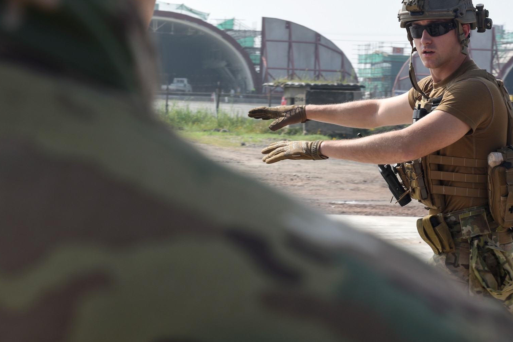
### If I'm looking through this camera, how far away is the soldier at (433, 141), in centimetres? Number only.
262.6

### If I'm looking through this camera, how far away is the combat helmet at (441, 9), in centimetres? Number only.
285.2

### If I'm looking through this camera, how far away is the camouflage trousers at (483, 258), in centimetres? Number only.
275.5

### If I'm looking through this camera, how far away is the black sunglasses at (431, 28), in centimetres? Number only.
285.6

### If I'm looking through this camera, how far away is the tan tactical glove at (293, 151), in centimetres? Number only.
272.3

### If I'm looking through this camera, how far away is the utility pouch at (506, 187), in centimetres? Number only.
271.1

